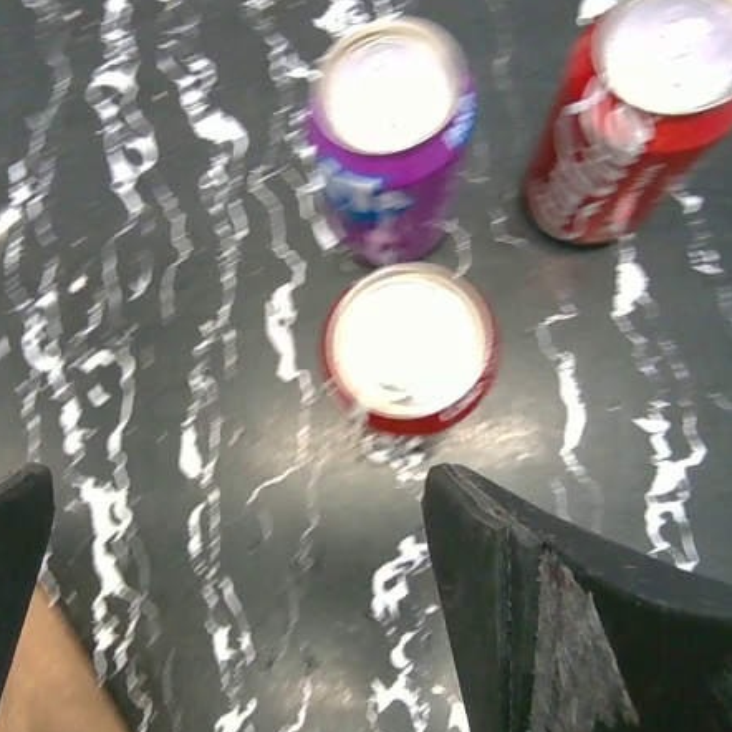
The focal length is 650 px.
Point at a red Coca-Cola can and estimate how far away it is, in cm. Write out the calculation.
Pixel: (661, 77)
Edge pixels: (574, 46), (692, 162)
Apparent size = sqrt((692 - 574)^2 + (162 - 46)^2) = 165 px
Actual size: about 6.2 cm
Distance = focal length * actual size / apparent size = 650 * 6.2 / 165 = 24.4 cm
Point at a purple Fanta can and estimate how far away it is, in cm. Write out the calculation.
Pixel: (393, 101)
Edge pixels: (311, 136), (466, 145)
Apparent size = sqrt((466 - 311)^2 + (145 - 136)^2) = 155 px
Actual size: about 6.0 cm
Distance = focal length * actual size / apparent size = 650 * 6.0 / 155 = 25.2 cm
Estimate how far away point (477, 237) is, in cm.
34.2
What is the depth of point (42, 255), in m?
0.386
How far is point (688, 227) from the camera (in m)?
0.324
